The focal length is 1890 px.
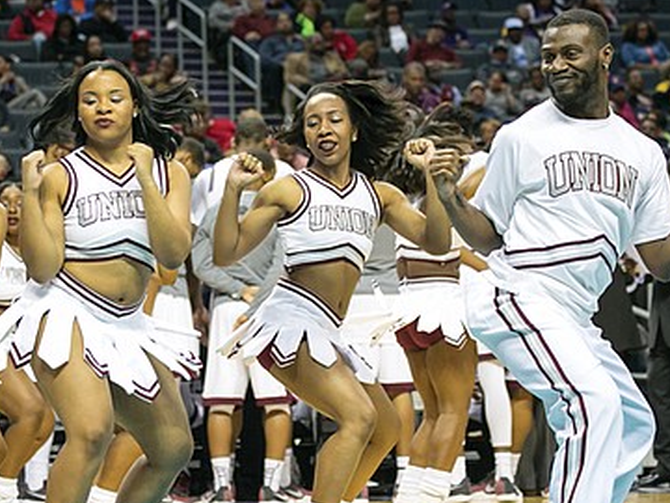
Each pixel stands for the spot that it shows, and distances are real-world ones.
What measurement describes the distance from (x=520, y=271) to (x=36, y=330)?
1.61 meters

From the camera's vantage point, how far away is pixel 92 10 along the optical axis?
1995 cm

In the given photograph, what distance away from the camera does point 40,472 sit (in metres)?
11.5

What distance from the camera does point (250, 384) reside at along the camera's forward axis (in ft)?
38.4

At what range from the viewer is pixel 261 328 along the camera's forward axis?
24.9ft

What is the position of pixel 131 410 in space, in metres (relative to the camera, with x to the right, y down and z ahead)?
(-0.69, 0.54, 6.36)

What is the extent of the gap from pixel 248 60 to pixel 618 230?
13665 mm

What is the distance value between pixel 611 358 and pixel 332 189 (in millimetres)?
1948

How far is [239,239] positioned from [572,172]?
1.60 meters

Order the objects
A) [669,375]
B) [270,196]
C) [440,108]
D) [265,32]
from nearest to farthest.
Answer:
[270,196]
[440,108]
[669,375]
[265,32]

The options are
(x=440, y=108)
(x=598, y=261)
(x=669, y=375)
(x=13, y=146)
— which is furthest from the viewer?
(x=13, y=146)

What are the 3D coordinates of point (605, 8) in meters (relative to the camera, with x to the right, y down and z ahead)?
(3.17, -2.84, 22.27)

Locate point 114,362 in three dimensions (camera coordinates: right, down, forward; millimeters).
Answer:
(-728, 366, 6234)

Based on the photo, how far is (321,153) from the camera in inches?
303

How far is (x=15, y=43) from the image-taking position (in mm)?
18135

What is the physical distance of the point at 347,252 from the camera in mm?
7669

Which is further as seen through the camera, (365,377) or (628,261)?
(628,261)

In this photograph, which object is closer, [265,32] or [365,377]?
[365,377]

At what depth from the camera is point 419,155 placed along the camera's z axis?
628 centimetres

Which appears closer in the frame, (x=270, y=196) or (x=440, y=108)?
(x=270, y=196)

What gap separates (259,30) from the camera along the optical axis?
64.5 feet

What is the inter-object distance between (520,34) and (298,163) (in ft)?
26.5

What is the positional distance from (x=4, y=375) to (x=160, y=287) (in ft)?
4.97
